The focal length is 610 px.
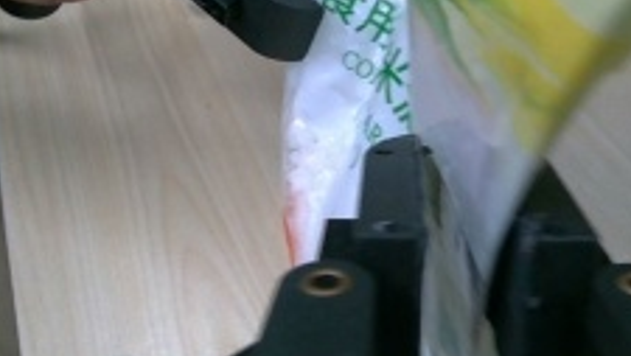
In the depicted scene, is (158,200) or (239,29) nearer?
(239,29)

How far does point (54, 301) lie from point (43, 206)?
0.161 ft

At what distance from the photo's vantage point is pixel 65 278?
10.09 inches

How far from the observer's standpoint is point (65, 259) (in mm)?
262

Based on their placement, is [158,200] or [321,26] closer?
[321,26]

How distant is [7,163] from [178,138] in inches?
3.31

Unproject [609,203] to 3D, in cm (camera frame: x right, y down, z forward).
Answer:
(10.5, 0.9, 20.8)

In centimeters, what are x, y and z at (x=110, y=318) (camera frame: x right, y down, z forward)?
(-7.5, 5.2, 24.1)

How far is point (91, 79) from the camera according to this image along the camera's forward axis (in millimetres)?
320

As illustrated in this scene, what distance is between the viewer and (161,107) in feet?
0.971

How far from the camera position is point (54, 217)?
0.905ft

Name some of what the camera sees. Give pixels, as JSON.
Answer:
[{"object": "film", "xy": [455, 278]}]

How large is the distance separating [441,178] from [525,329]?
2.6 cm

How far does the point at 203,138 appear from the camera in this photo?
27.7 cm

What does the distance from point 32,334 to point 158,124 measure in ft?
0.329

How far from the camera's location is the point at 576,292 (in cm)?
7.2

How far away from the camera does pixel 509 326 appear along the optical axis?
0.255ft

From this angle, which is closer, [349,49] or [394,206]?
[394,206]
